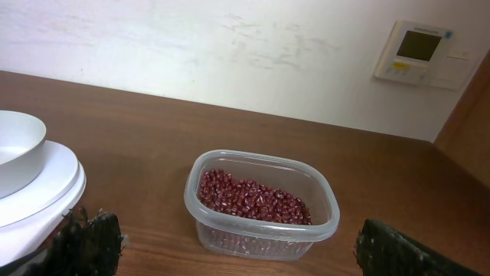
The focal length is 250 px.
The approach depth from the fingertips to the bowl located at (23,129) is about 0.191 meters.
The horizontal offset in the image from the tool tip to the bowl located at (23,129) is 0.257 meters left.
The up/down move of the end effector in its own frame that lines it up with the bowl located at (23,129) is 0.039 meters down.
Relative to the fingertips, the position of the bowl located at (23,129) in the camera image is higher.
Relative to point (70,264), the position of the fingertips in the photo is higher.
